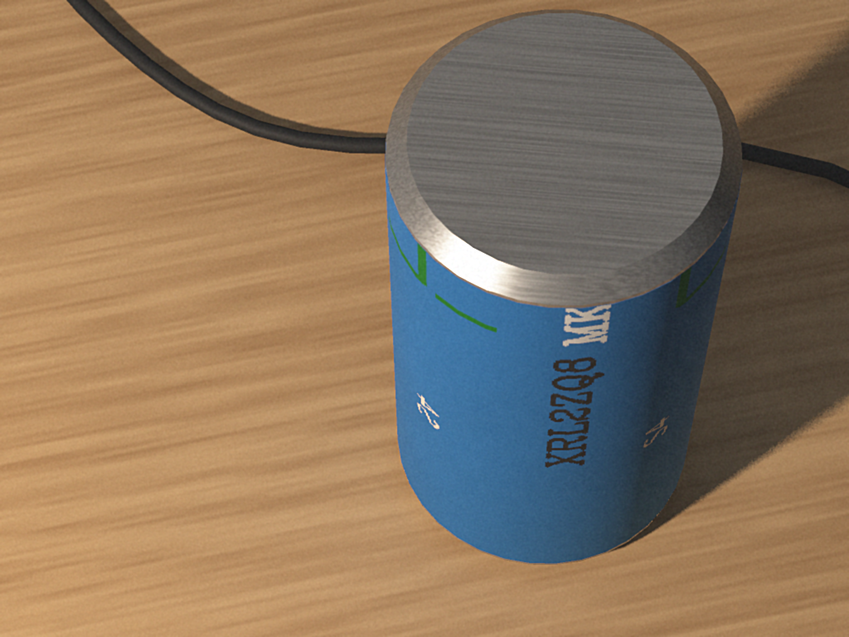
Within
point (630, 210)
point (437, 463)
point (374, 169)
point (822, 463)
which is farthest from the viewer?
point (374, 169)

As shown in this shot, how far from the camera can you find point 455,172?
1.336 feet

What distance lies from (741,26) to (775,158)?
43 millimetres

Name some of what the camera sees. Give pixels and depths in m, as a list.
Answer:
- can (555, 277): 0.396 m

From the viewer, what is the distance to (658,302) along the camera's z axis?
40.5 cm

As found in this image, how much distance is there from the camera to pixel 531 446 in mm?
447

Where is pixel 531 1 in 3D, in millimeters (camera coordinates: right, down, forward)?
(28, -82, 580)

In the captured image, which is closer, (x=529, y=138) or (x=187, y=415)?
(x=529, y=138)

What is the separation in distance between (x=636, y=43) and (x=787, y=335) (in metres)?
0.130

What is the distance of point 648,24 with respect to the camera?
57.6 cm

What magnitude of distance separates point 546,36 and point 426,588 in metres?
0.138

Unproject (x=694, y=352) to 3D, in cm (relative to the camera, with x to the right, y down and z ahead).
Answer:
(5.3, 0.7, 44.1)

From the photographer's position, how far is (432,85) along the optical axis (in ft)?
1.368

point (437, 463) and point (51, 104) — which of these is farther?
point (51, 104)

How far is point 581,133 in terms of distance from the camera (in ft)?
1.349

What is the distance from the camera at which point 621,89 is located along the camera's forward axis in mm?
416

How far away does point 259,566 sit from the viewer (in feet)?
1.645

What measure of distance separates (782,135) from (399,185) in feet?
0.582
